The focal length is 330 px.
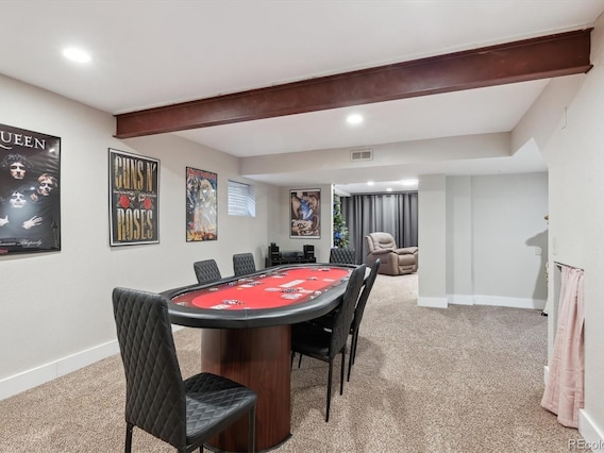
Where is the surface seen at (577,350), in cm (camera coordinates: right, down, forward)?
(172, 77, 210)

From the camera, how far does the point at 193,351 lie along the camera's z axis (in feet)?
11.1

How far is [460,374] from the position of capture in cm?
290

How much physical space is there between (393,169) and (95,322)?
13.6ft

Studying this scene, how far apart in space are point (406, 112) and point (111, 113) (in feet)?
9.81

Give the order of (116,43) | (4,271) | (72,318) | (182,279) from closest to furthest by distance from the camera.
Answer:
1. (116,43)
2. (4,271)
3. (72,318)
4. (182,279)

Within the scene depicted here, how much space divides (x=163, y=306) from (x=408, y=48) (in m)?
2.08

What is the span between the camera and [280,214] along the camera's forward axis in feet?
22.8

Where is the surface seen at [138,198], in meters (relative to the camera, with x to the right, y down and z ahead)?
(-1.80, -0.31, 3.63)

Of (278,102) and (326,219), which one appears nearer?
(278,102)

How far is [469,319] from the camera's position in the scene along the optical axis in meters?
4.59

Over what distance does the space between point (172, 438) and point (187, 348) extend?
230cm

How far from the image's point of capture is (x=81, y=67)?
2.38 meters

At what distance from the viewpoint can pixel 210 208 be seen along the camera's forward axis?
15.7ft

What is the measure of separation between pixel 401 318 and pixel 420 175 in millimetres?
2237

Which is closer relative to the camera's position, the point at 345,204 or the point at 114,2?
the point at 114,2

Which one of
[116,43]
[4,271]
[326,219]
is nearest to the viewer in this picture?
[116,43]

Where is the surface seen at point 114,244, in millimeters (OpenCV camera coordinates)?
(-1918, 179, 3359)

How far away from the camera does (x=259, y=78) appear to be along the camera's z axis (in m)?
2.56

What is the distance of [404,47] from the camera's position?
2.12 meters

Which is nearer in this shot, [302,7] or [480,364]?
[302,7]

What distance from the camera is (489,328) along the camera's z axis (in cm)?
422

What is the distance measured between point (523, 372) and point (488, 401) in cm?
75
